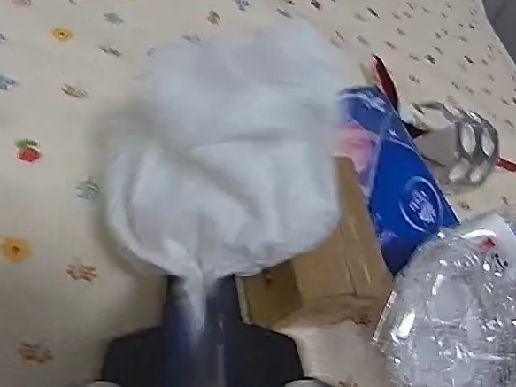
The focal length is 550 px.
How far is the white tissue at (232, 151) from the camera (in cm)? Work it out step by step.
Physical span: about 5.7 cm
Edge pixels: (158, 48), (304, 251)
Span in pixels = sqrt((304 - 158)^2 + (251 - 48)^2) = 250 px
Distance from the camera = focal length * physical span / span in pixels = 550 * 5.7 / 250 = 12.5 cm
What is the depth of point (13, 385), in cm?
10.9
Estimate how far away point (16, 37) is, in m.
0.179
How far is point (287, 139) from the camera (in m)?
0.119
